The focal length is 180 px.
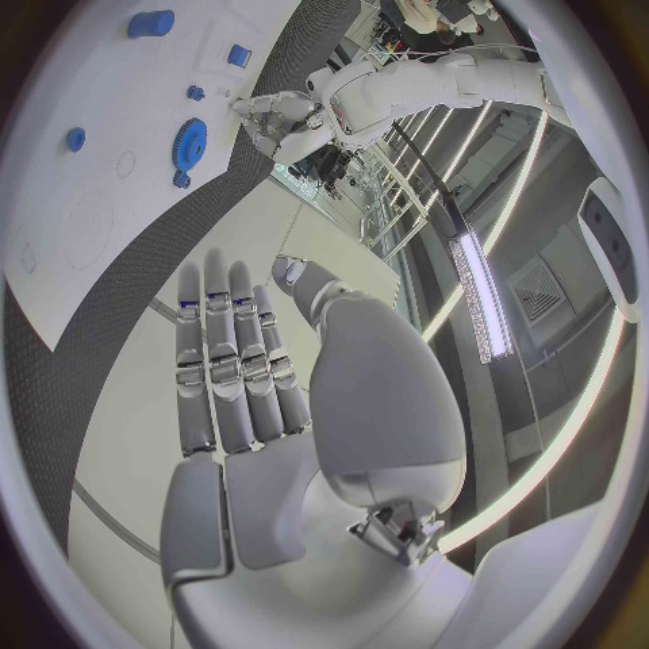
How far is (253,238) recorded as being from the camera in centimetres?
115.6

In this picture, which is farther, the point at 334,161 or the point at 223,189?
the point at 334,161

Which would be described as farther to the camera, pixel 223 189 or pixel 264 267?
pixel 264 267

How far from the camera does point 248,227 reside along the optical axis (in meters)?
1.143

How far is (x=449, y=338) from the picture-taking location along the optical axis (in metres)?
1.826

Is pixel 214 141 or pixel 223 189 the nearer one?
pixel 214 141

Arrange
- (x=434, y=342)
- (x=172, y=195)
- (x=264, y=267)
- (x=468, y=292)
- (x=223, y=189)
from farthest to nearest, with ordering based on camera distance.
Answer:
(x=434, y=342) > (x=264, y=267) > (x=468, y=292) > (x=223, y=189) > (x=172, y=195)

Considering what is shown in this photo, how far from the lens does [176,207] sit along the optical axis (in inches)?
8.33

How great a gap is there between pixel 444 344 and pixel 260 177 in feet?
7.419

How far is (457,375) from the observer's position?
1.606 m

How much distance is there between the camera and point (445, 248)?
2098mm

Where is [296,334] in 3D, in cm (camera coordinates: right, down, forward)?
(-13.7, 6.5, 118.1)

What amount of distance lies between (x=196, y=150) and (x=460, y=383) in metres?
2.310

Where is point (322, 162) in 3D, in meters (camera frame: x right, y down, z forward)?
(0.046, -1.209, 1.452)

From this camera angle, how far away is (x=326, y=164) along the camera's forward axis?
1.470m

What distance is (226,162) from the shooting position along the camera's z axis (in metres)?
0.284

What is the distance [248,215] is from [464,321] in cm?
229.4

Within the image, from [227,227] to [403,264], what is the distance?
2.238 metres

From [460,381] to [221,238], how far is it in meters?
2.461

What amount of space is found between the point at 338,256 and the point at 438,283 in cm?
182.1

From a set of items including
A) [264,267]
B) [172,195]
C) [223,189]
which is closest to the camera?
[172,195]

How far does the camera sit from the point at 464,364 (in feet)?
5.169

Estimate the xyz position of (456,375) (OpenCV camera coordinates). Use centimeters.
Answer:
(153.6, 46.9, 161.6)
